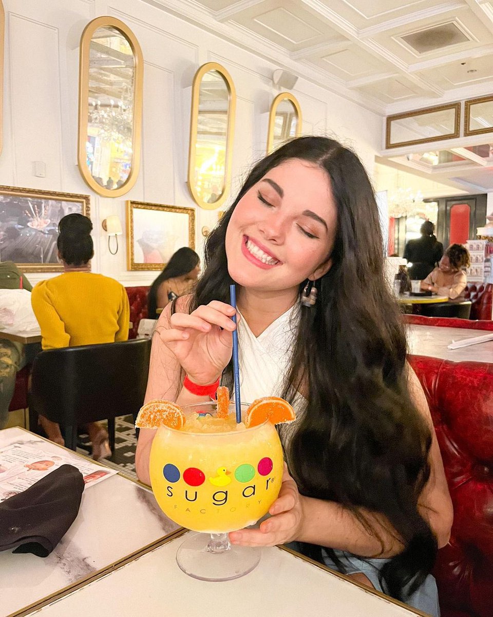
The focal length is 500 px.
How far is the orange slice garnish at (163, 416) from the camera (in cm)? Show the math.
Endpoints: (136, 419), (185, 420)
True span ≈ 6.5 cm
Span in pixels = √((185 - 136)² + (420 - 419)²) = 49 px
Depth = focal length · true span / span in pixels = 500 · 6.5 / 49 = 66.3 cm
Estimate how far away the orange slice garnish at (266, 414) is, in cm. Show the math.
Endpoints: (245, 416), (294, 411)
True span ≈ 6.5 cm
Span in pixels = √((294 - 245)² + (416 - 411)²) = 49 px
Depth = focal length · true span / span in pixels = 500 · 6.5 / 49 = 66.3 cm
